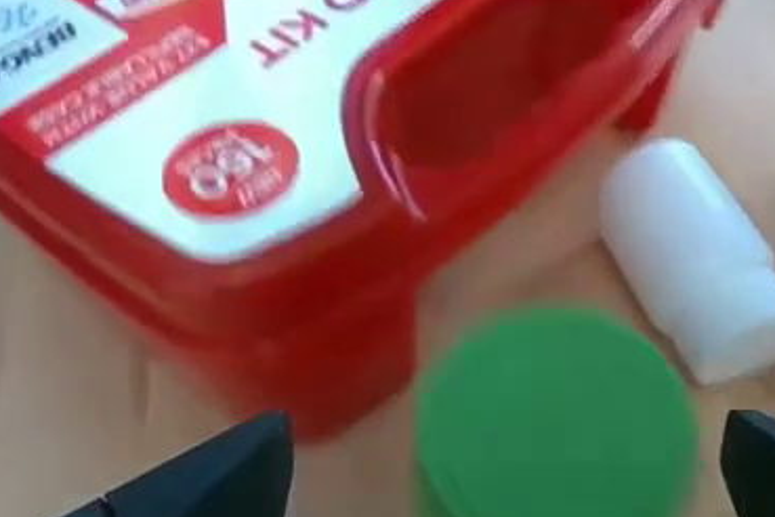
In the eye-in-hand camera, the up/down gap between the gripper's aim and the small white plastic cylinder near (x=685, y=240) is 1.2 cm up.
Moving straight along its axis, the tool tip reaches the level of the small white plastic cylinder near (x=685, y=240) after 10.1 cm.
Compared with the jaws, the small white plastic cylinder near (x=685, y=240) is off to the right.
